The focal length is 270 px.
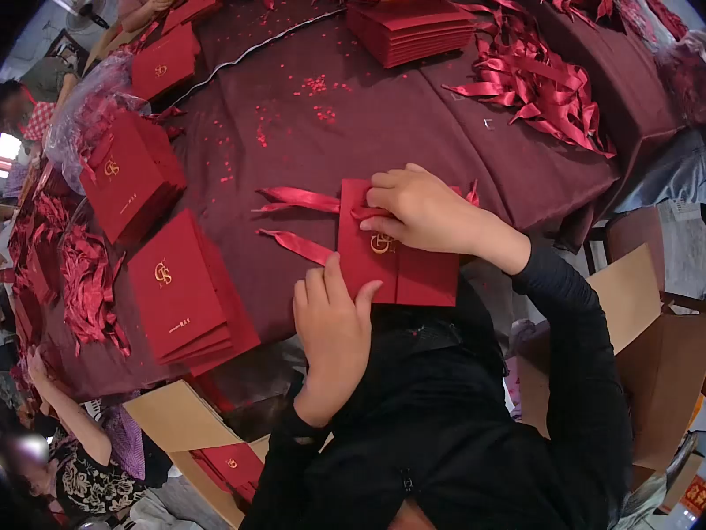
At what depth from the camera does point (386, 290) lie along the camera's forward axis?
302 mm

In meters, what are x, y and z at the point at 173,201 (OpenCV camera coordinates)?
(-0.256, -0.089, 0.315)

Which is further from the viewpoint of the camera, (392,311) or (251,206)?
(392,311)

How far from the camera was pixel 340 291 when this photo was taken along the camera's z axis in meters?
0.257

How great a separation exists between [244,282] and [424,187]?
0.234m

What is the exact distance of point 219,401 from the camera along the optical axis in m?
0.960

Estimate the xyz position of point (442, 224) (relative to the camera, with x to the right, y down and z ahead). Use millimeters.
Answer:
(79, -36, 232)

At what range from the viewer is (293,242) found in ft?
1.032

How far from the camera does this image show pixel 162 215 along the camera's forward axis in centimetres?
30.7

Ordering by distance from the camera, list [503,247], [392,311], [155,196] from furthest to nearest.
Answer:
[392,311] > [155,196] > [503,247]

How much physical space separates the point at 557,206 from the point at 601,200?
0.220 metres

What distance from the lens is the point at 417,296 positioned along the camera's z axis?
0.300 metres

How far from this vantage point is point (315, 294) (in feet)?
0.864

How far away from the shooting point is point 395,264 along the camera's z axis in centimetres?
30.3

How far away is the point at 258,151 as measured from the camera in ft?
1.060

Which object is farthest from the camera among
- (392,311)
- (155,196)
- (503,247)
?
(392,311)

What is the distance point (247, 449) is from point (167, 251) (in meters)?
0.430

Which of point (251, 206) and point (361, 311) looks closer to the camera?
point (361, 311)

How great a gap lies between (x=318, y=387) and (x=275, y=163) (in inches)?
10.64

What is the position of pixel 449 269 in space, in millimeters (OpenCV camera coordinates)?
(111, 5, 298)

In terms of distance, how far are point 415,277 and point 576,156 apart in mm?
312

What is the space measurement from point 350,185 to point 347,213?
0.106 feet
